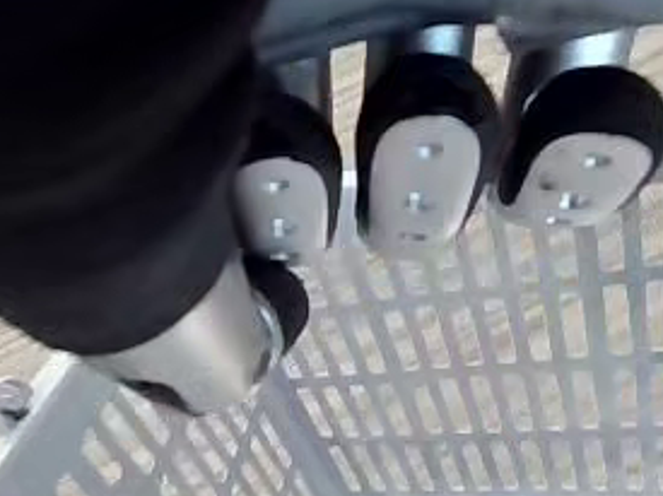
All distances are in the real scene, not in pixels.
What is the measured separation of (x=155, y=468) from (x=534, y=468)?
0.596ft

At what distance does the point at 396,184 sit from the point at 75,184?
0.044m

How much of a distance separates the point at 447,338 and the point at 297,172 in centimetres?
23.6

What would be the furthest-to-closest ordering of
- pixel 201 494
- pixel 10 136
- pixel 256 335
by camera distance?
1. pixel 201 494
2. pixel 256 335
3. pixel 10 136

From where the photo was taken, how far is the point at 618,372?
30.1cm

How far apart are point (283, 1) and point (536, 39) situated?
2.7 centimetres

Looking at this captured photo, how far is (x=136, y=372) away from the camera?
3.46 inches

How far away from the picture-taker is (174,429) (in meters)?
0.287

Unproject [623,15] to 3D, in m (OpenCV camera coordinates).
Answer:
(0.027, -0.021, 0.070)

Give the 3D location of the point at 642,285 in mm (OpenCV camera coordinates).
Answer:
(111, 14, 272)

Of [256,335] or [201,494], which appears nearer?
[256,335]

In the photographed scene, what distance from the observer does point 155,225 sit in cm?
6.5

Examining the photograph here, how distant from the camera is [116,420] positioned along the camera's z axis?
0.258m

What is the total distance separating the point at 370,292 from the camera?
308mm

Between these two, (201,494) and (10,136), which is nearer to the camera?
(10,136)

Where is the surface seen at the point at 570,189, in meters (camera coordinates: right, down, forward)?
(0.030, -0.008, 0.097)

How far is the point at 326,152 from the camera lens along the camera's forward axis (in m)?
0.090

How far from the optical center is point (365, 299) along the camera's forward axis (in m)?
0.311

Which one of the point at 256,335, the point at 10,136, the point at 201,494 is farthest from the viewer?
the point at 201,494

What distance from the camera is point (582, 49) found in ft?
0.294

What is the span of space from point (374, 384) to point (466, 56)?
0.263 metres

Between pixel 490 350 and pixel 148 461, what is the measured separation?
148 mm
